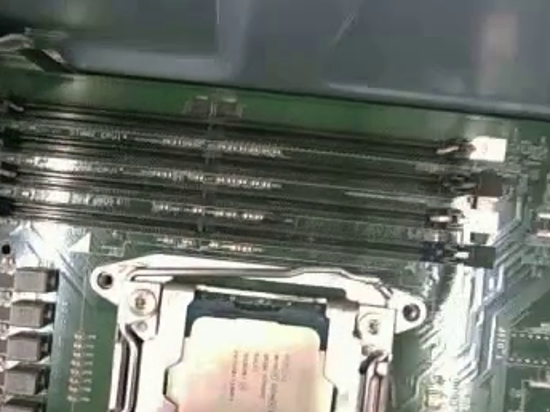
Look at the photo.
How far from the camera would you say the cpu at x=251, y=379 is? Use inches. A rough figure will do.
7 inches
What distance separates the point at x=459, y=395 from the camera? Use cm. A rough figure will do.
20 centimetres
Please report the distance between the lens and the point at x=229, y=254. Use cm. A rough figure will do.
20 centimetres
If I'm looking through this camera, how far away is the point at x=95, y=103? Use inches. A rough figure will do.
8 inches
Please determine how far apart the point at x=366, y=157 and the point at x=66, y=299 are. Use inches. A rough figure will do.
4 inches
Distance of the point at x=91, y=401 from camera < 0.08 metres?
No
